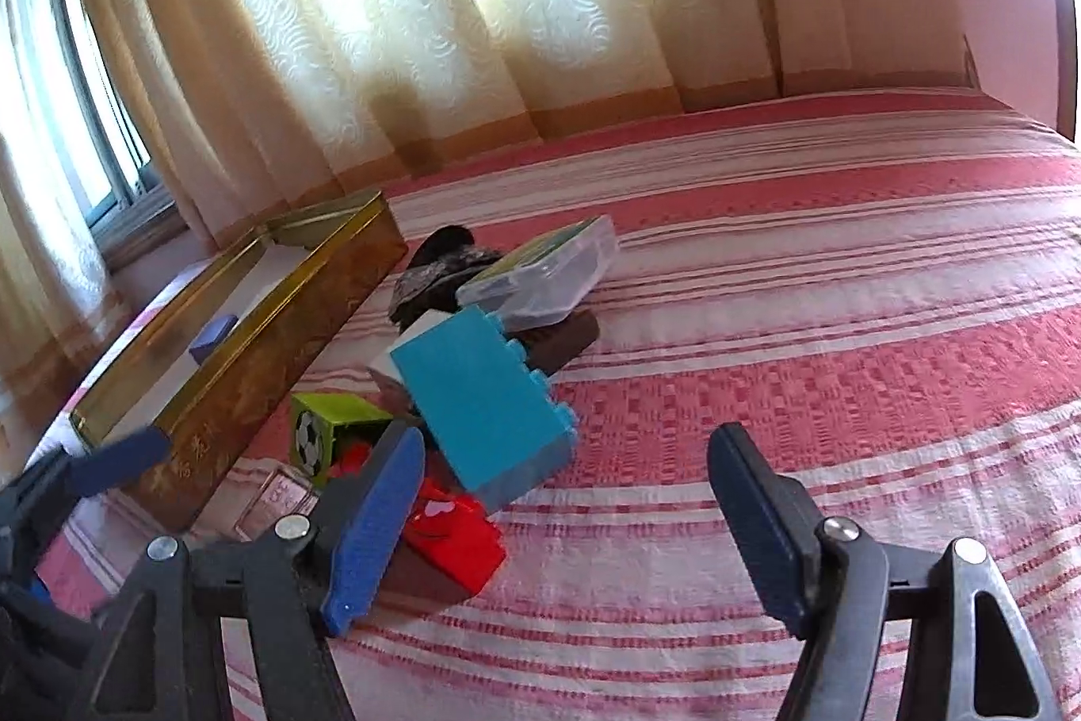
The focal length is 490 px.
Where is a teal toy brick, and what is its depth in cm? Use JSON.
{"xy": [494, 421], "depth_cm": 15.3}
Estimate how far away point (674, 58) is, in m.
0.435
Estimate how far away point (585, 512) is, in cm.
15.3
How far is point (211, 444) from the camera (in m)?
0.206
